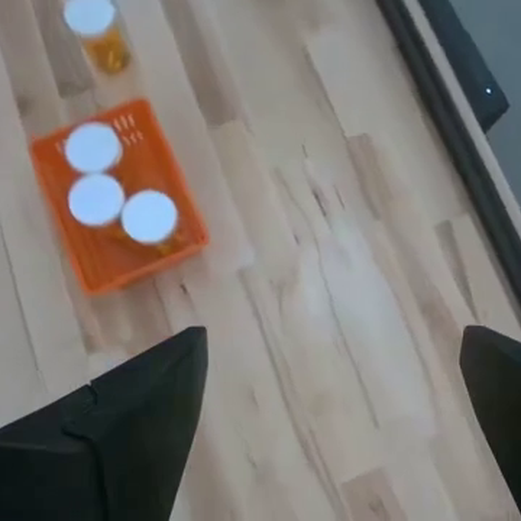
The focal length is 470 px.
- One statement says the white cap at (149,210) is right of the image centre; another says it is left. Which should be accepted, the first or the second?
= the second
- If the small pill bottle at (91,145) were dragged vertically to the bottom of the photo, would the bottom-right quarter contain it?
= no
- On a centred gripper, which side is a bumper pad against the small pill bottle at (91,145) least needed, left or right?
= right
